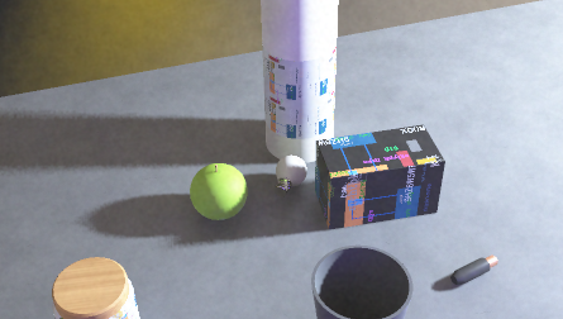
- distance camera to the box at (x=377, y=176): 82 centimeters.
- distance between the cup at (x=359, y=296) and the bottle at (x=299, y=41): 29 centimeters.
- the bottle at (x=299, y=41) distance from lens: 83 centimeters.
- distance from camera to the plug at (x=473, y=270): 80 centimeters.
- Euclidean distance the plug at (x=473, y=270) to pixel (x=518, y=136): 26 centimeters.
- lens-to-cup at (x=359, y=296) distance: 72 centimeters.
